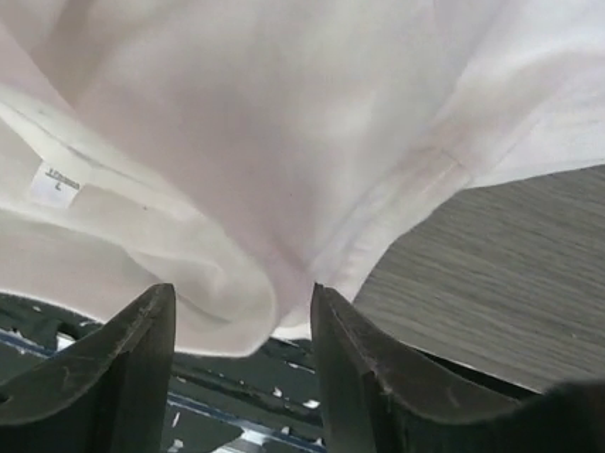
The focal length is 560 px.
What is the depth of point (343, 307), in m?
0.124
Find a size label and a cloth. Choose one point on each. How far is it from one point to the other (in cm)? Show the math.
Size label: at (51, 190), depth: about 16.9 cm
Cloth: at (250, 78), depth: about 17.6 cm
Gap in the image plane: about 7.0 cm
Depth gap = 17.6 - 16.9 = 0.7 cm
Distance = sqrt(gap in the image plane^2 + depth gap^2) = sqrt(7.0^2 + 0.7^2) = 7.0 cm
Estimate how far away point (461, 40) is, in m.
0.175
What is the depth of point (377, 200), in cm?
18.2
